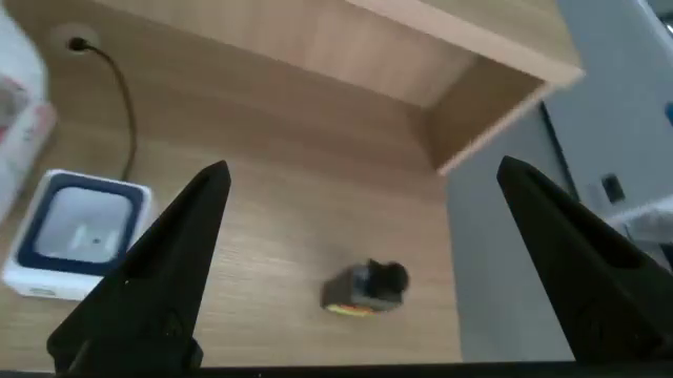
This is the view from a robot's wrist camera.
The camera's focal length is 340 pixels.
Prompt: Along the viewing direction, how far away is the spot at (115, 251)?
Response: roughly 34.1 cm

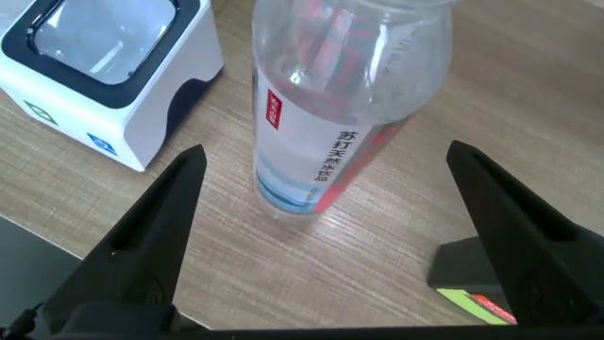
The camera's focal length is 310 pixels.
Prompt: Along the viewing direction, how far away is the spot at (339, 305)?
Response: roughly 22.0 cm

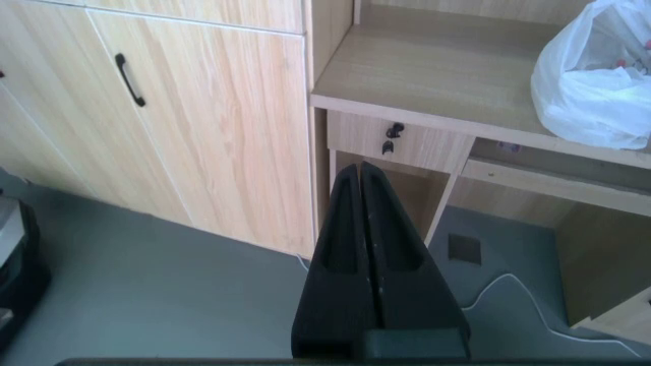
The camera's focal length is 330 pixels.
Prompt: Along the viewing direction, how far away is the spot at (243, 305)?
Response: roughly 96.0 cm

